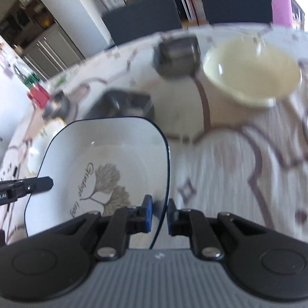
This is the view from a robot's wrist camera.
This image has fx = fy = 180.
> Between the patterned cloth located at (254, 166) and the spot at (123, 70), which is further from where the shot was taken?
the spot at (123, 70)
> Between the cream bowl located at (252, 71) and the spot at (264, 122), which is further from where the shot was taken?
the cream bowl located at (252, 71)
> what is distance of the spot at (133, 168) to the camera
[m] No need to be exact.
0.18 m
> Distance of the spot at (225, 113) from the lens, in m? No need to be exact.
0.28 m
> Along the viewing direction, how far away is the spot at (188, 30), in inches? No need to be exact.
18 in
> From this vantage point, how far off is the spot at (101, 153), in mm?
197 mm
